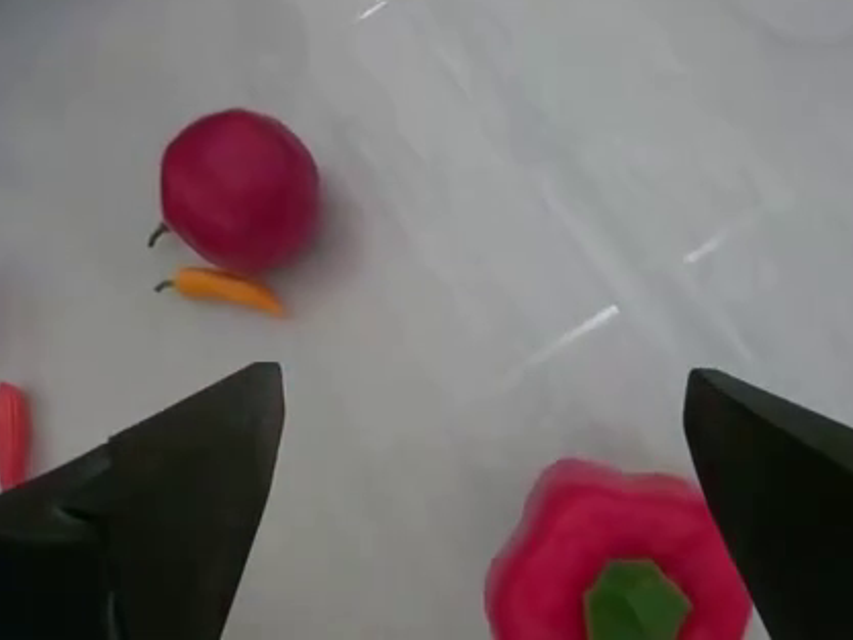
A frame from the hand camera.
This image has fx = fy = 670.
- Would a robot be mistaken if it reported that the red pepper @ (604,516) appears left of the small orange pepper @ (201,283) in the camera image?
= yes
- To stretch a string straight from the camera to one object, which needs the longer string, the red pepper @ (604,516) or the small orange pepper @ (201,283)?
= the small orange pepper
- If the red pepper @ (604,516) is tapped gently on its left side as the camera sees it, so it shifts a bit, are the small orange pepper @ (201,283) and the red pepper @ (604,516) closer together or further apart afterwards?
= further apart
- Would it be correct to say the red pepper @ (604,516) sits farther from the lens than the small orange pepper @ (201,283)?
= no
